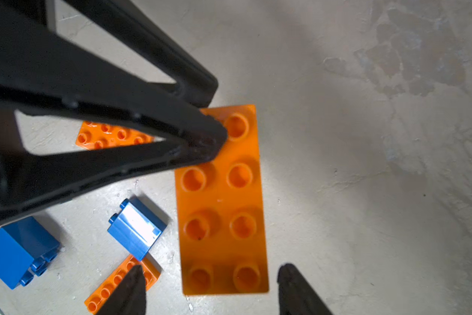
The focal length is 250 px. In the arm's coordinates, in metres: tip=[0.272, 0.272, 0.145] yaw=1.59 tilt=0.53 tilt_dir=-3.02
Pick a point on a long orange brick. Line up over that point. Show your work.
Long orange brick: at (222, 204)
Going straight down, the gripper lands at: (215, 274)
Gap right in the picture ≈ 0.003 m
Gap up in the picture ≈ 0.027 m
Picture right, in the arm's axes = (cos(yaw), sin(yaw)) = (cos(1.59), sin(1.59)) = (-0.019, 1.000)
Picture up, in the arm's axes = (-sin(yaw), cos(yaw)) = (-1.000, -0.019)
Move = gap right * picture right + gap up * picture up = 0.003 * (-0.019, 1.000) + 0.027 * (-1.000, -0.019) = (-0.027, 0.002) m
Target = tip + move = (0.272, 0.272) + (-0.027, 0.002) = (0.245, 0.274) m
Distance to move = sqrt((-0.027)^2 + 0.002^2) = 0.027 m
Already lined up (within 0.02 m)? 0.027 >= 0.02, so no
